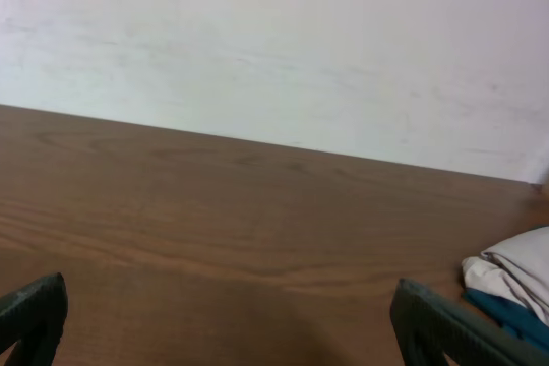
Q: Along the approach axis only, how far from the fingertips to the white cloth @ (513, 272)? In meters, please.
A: The white cloth @ (513, 272) is 0.182 m ahead.
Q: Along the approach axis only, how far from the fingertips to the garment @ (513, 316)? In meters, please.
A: The garment @ (513, 316) is 0.155 m ahead.
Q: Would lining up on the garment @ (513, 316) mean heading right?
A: yes
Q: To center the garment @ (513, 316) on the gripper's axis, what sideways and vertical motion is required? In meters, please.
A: The gripper should go 0.263 m right and 0.170 m down.
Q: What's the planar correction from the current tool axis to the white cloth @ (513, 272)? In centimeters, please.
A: You'd move 27.4 cm right and 14.1 cm down.
